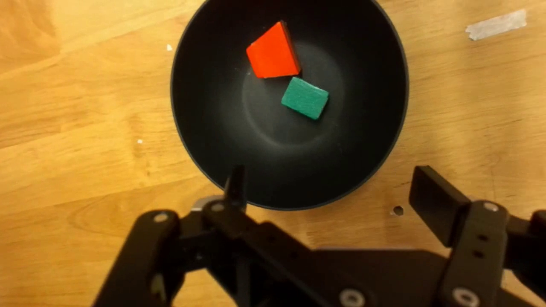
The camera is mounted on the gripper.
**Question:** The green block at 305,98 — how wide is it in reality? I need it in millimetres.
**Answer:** ~33 mm

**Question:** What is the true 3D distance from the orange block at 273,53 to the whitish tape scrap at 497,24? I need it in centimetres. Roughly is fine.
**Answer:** ~18 cm

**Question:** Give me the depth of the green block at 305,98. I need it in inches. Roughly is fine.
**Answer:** ~10 in

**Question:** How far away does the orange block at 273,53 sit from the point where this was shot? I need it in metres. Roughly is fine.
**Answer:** ~0.24 m

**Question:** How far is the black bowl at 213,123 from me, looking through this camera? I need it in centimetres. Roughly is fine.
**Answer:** ~27 cm

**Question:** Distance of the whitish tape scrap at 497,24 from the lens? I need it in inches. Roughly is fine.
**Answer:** ~10 in

